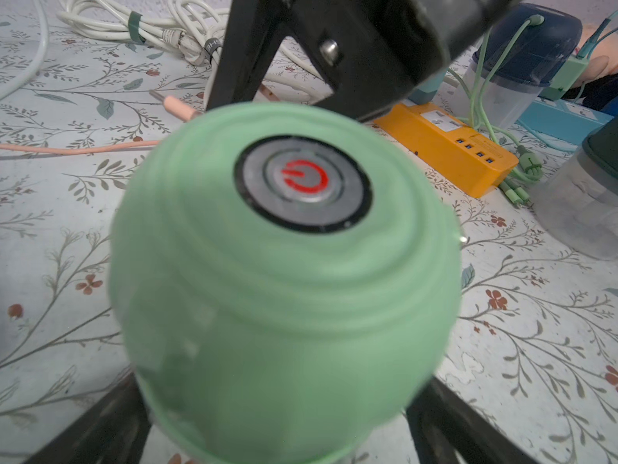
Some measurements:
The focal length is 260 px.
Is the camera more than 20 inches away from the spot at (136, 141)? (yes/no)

No.

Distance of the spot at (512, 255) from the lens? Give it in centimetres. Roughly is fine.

About 22 centimetres.

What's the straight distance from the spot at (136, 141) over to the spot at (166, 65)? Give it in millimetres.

About 155 millimetres.

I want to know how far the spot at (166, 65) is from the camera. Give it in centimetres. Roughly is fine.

About 30 centimetres.

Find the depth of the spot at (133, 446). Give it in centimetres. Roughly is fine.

About 8 centimetres.

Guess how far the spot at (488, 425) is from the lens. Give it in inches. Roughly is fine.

About 3 inches.

